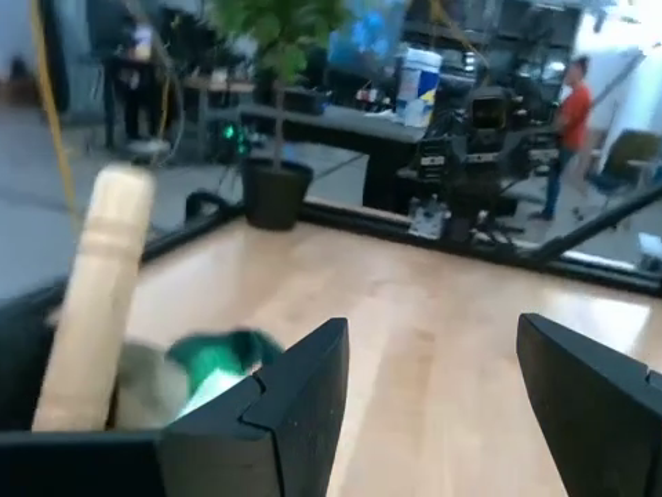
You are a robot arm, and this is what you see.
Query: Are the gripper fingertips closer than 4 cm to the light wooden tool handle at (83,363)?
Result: no
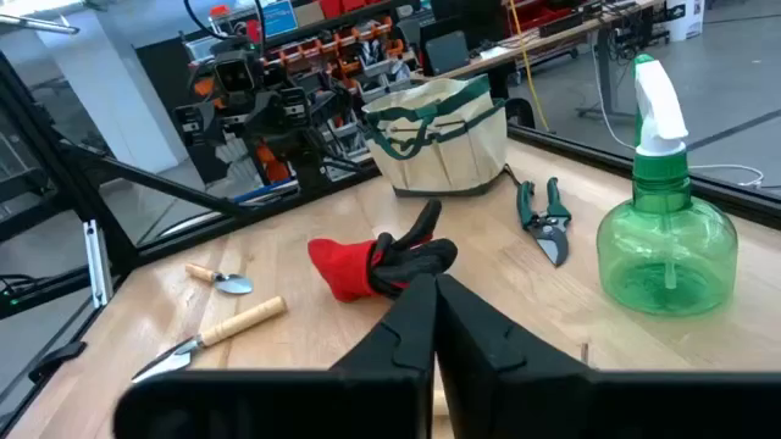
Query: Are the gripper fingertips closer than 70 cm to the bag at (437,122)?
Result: yes
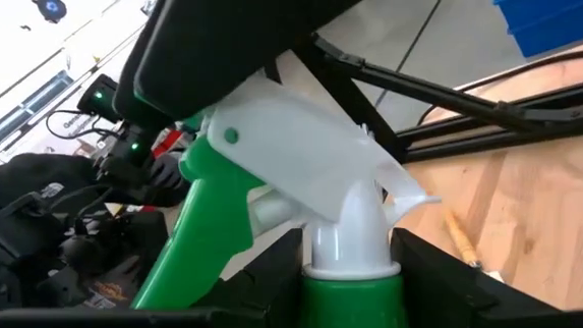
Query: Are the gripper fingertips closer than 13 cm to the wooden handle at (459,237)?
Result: no
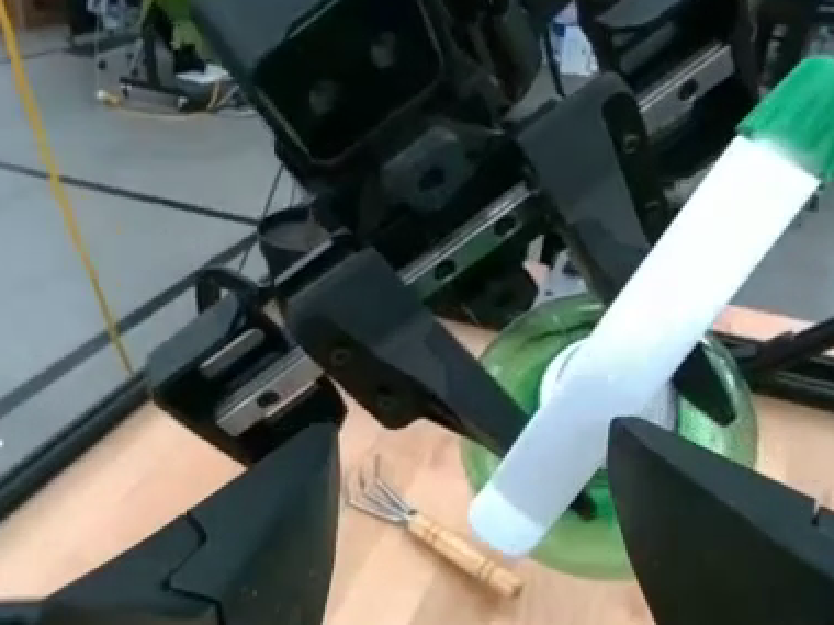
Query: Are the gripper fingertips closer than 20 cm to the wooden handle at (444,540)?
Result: no
